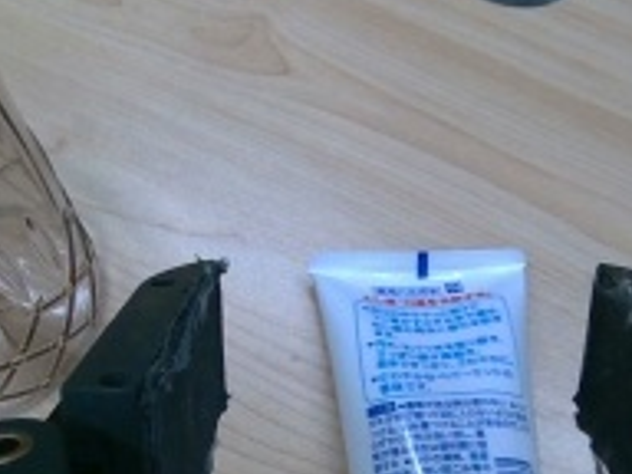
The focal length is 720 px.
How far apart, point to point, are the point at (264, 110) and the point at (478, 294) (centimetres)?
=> 9.5 cm
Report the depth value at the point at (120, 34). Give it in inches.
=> 10.0 in
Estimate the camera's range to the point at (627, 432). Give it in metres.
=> 0.086 m
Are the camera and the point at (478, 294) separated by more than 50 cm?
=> no
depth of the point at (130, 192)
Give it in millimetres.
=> 224 mm
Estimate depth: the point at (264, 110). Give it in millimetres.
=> 239 mm
